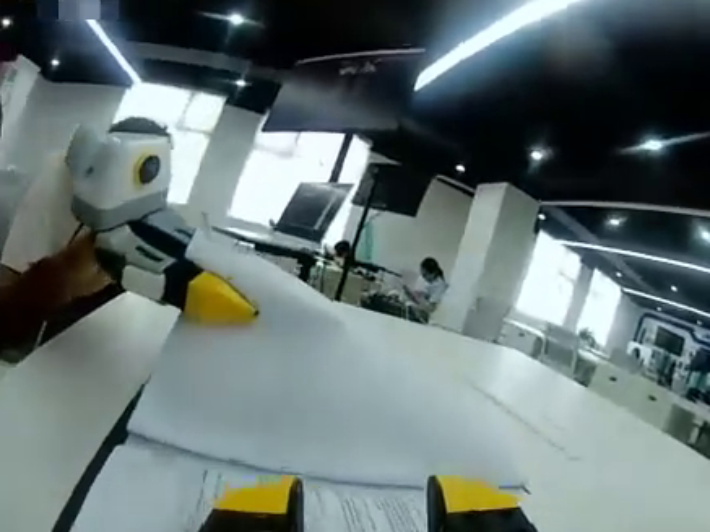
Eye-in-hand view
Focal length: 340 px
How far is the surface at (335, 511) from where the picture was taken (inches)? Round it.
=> Approximately 6 inches
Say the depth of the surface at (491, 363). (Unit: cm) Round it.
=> Approximately 76 centimetres
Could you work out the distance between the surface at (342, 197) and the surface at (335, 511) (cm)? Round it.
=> Approximately 103 centimetres
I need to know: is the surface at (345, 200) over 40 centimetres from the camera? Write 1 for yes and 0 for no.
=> 1
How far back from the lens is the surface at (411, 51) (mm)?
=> Approximately 984 millimetres
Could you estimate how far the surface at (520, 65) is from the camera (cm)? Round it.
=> Approximately 238 centimetres
